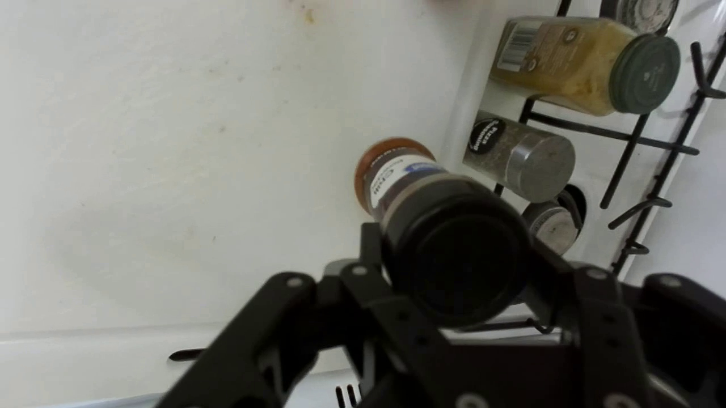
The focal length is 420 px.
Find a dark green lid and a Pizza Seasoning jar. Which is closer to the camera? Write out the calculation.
Dark green lid: pixel (646, 75), depth ≈ 22.9 cm
Pizza Seasoning jar: pixel (518, 156), depth ≈ 25.5 cm
Compare the depths: 22.9 < 25.5
Closer: dark green lid
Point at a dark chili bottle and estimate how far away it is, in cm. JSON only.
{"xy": [397, 178], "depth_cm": 17.5}
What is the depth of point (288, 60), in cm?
22.1
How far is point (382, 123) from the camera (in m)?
0.26
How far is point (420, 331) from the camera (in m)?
0.09
